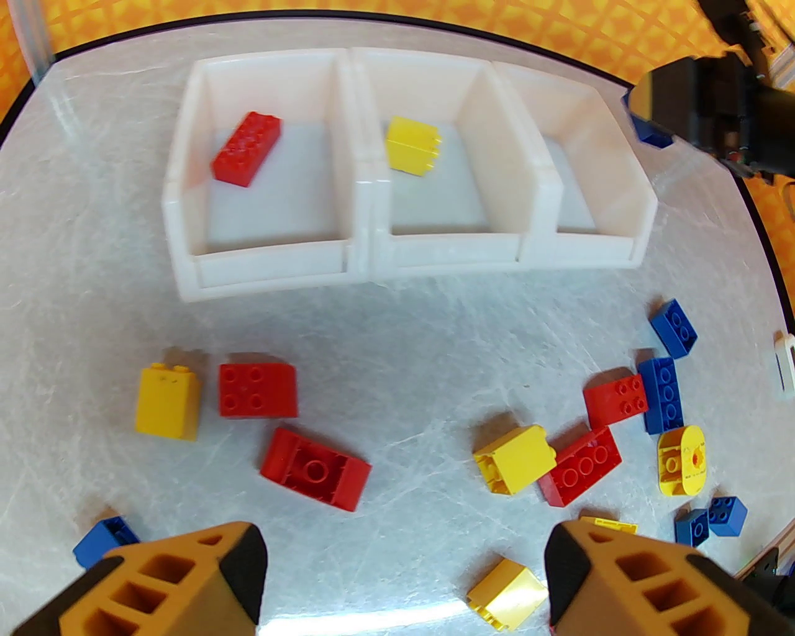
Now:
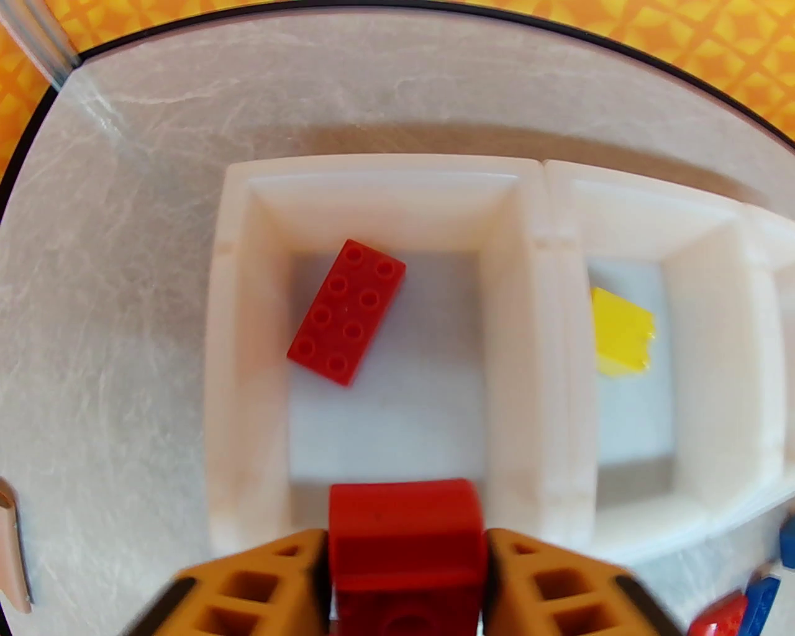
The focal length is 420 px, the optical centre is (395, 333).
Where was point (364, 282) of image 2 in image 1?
[258, 128]
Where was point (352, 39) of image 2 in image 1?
[254, 33]
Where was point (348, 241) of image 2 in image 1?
[250, 112]
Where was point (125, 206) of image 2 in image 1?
[105, 126]
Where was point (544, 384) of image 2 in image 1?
[348, 116]
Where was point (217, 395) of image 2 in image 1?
[181, 135]
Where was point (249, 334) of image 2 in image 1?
[198, 125]
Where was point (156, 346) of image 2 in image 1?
[123, 190]
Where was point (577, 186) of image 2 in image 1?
[368, 56]
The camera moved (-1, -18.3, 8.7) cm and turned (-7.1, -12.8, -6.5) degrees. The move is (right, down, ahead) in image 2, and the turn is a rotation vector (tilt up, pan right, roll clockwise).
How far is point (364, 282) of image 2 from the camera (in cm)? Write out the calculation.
In image 1: (258, 128)
Lens distortion: too large to triangulate
Estimated depth ≈ 19.2 cm
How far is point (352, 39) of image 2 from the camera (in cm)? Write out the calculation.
In image 1: (254, 33)
Lens distortion: too large to triangulate
Estimated depth ≈ 24.8 cm
